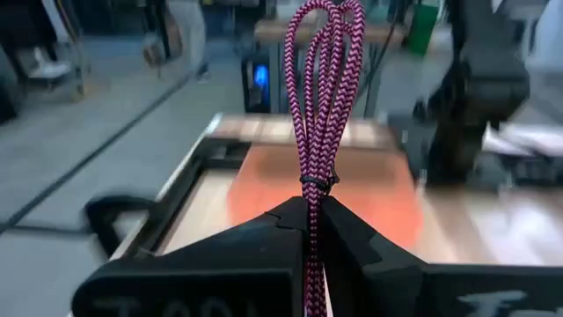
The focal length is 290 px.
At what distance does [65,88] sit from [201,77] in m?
1.427

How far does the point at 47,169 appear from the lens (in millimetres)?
1821

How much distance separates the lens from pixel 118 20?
3975mm

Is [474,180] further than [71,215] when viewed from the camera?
No

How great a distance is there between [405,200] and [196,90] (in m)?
2.920

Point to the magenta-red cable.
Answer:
(323, 98)

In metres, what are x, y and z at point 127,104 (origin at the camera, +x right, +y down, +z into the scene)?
(-1.466, -0.535, 2.655)

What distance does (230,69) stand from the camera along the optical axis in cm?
347.2

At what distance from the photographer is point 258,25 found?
147.6 cm

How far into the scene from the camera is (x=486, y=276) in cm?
3.4

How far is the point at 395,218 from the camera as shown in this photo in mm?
278

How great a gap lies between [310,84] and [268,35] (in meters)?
1.489

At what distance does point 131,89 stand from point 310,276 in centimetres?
338.0

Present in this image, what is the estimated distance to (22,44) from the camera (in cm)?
288.1

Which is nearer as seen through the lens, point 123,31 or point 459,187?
point 459,187

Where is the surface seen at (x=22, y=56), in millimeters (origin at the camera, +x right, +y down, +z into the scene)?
(-2707, -1081, 2919)

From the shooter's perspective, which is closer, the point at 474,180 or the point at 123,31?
the point at 474,180

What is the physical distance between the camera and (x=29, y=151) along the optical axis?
1995 mm
